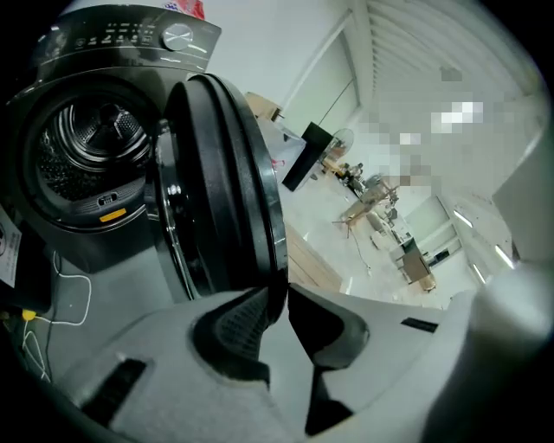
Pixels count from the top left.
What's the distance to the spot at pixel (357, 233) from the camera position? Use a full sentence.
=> In camera coordinates, the spot at pixel (357, 233) has a depth of 98.4 in.
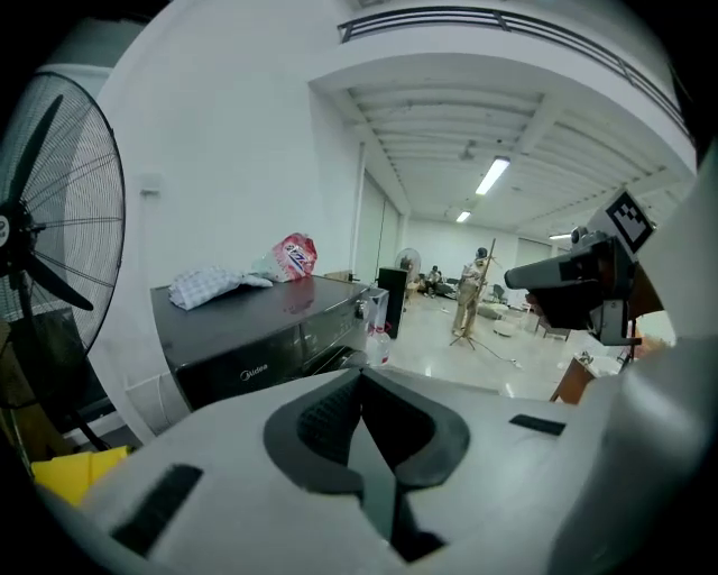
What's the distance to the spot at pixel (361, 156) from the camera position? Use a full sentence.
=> In camera coordinates, the spot at pixel (361, 156) has a depth of 75.8 in.
